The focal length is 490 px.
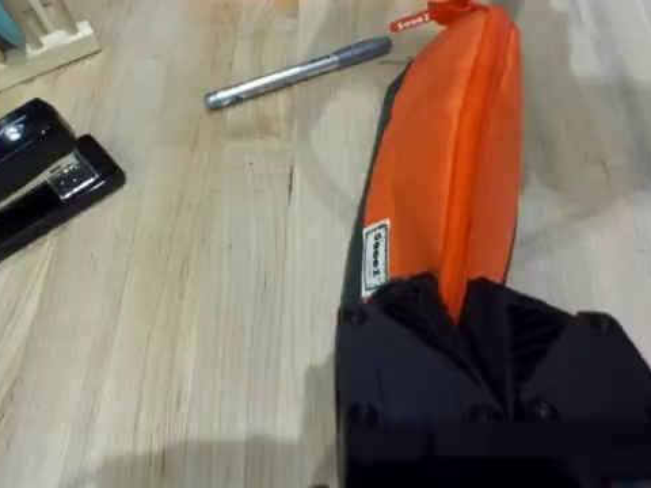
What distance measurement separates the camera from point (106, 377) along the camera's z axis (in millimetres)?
259

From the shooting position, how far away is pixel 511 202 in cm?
22.3

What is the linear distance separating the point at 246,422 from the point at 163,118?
20.7 cm

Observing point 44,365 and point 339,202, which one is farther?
point 339,202

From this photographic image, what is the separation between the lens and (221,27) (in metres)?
0.376

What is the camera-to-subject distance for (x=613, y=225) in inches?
12.30

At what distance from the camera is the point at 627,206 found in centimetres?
32.0

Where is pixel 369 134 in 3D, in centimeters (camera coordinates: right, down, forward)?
(3.0, -7.4, 33.6)

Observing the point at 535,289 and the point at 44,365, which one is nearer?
the point at 44,365

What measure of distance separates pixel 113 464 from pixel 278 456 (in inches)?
3.18

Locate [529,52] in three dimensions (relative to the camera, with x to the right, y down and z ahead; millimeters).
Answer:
(156, -146, 378)

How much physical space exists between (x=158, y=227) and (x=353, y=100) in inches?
6.26

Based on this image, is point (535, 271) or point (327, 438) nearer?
point (327, 438)

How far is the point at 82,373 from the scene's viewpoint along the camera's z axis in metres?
0.260

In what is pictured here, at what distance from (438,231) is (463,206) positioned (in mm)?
14

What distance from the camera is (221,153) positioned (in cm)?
32.5

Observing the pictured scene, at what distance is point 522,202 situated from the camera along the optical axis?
318 mm

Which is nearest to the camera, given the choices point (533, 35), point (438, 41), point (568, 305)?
point (438, 41)

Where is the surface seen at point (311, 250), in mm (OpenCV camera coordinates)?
(-9, 4, 296)

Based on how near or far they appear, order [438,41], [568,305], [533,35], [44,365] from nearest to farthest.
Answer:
[438,41] < [44,365] < [568,305] < [533,35]

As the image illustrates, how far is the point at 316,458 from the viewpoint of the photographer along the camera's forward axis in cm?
24.5

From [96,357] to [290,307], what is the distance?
107 millimetres

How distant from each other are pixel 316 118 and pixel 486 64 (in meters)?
0.141
